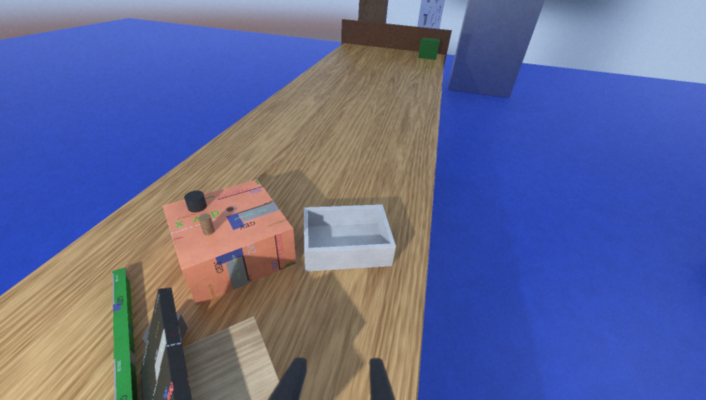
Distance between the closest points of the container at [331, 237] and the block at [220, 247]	0.013 m
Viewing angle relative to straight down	52 degrees
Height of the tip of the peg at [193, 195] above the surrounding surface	0.019 m
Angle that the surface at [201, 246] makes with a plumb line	90 degrees
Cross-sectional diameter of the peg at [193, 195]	0.024 m
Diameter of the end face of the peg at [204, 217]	0.014 m
